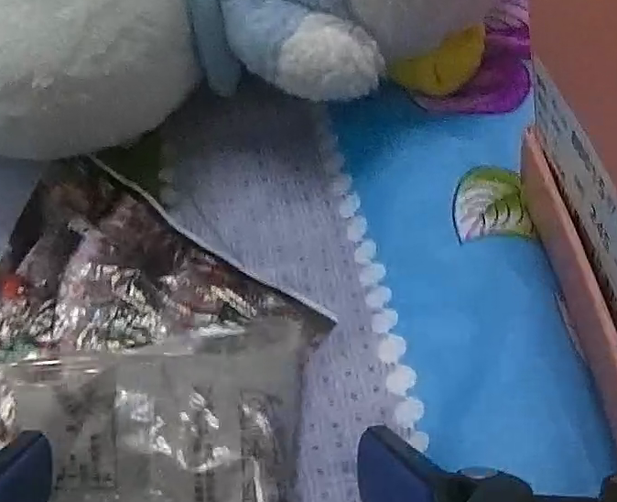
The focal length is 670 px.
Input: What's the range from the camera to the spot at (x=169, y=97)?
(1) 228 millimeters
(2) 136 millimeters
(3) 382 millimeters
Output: 1
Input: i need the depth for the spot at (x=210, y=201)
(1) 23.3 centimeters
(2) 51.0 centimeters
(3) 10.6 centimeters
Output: 1
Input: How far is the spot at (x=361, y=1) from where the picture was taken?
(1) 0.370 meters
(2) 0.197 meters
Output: 2
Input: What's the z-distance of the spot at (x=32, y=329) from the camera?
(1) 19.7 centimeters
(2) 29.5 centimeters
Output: 1
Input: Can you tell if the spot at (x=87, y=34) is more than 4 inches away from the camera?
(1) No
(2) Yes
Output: 2
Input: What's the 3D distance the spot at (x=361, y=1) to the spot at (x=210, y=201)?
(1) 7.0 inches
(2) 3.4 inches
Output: 2
